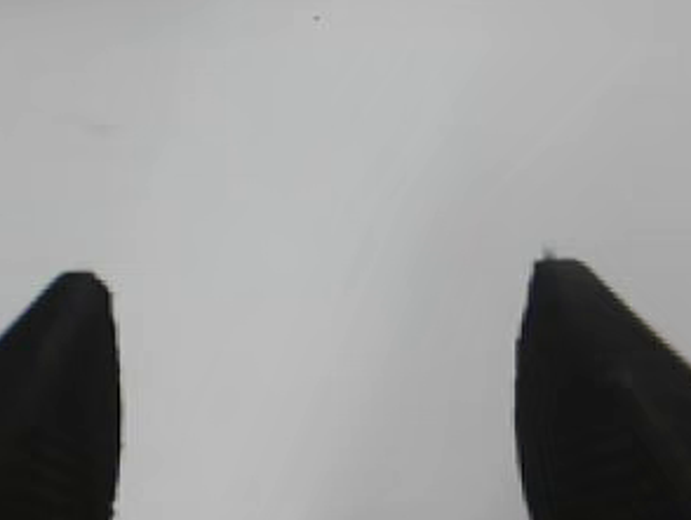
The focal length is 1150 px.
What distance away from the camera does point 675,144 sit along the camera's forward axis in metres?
0.354

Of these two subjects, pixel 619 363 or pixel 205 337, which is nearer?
pixel 619 363

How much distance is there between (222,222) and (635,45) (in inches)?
5.72

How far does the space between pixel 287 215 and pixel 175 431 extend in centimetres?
7.1

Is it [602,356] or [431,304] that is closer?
[602,356]

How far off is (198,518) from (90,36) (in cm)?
16.0

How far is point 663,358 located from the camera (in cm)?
10.0

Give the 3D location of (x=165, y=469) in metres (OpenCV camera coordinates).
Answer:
(-0.048, 0.055, 0.315)

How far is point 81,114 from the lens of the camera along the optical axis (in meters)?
0.361

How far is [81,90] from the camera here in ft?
1.194

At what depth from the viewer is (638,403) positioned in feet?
0.301

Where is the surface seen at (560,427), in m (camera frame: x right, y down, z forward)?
(0.019, 0.015, 0.107)

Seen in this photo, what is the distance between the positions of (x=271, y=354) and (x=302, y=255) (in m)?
0.031

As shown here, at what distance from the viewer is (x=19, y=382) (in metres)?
0.094

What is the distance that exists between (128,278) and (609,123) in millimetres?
154

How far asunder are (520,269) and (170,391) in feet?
0.346

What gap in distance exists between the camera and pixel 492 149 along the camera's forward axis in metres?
0.354

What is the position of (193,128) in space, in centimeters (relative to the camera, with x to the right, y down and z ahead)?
(-4.7, -4.1, 35.8)

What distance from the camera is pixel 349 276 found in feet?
1.107

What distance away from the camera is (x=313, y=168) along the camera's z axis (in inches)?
13.85
